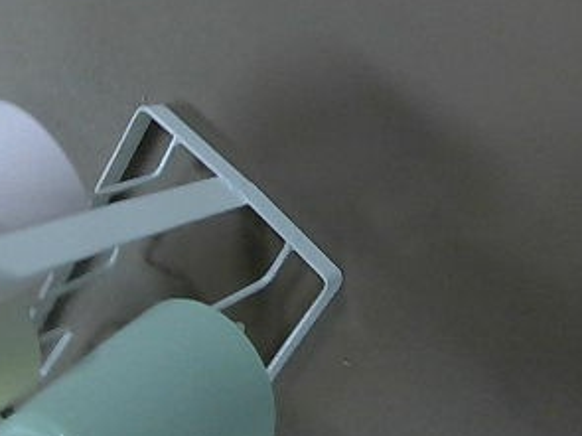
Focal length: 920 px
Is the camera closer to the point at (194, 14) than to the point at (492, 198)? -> no
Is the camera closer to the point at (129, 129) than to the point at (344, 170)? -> no
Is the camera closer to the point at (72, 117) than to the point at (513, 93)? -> no
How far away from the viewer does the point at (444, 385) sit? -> That's 40.8 cm.
